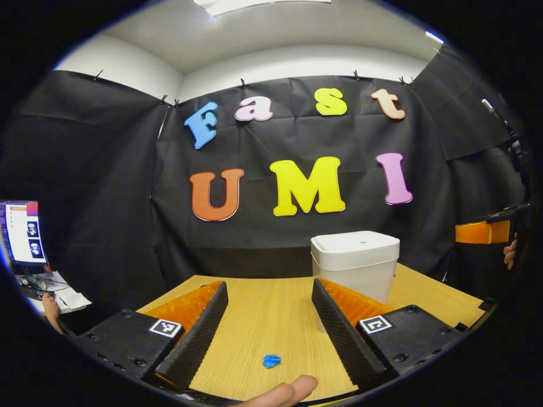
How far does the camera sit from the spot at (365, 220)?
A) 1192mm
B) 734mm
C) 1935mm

B) 734mm

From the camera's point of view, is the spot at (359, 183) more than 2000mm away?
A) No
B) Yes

A) No

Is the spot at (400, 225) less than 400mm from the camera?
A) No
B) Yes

A) No

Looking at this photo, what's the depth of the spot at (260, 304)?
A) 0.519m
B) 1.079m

A) 0.519m

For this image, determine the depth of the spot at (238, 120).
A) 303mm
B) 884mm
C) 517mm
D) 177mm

B) 884mm

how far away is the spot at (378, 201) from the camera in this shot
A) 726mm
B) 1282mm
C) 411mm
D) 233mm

A) 726mm

